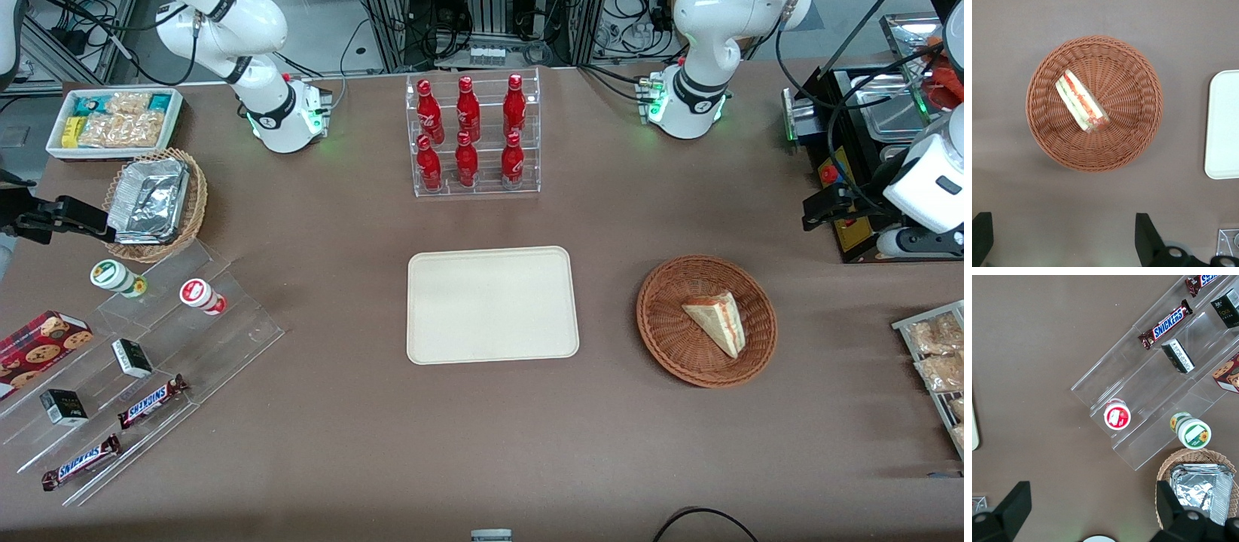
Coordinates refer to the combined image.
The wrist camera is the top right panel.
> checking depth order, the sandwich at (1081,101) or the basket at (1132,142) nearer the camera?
Between the sandwich at (1081,101) and the basket at (1132,142), the lens is nearest to the sandwich.
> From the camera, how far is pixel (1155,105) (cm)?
The estimated depth of pixel (1155,105) from the camera is 53.0 centimeters.
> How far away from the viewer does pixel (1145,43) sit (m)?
The estimated depth of pixel (1145,43) from the camera is 0.551 meters.
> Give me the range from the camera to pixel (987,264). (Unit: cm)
In camera coordinates, pixel (987,264) has a depth of 66.1 centimeters.
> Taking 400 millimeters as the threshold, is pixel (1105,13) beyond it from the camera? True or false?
True
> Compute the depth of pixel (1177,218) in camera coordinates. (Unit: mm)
The distance between the lens and pixel (1177,218) is 666 millimeters.
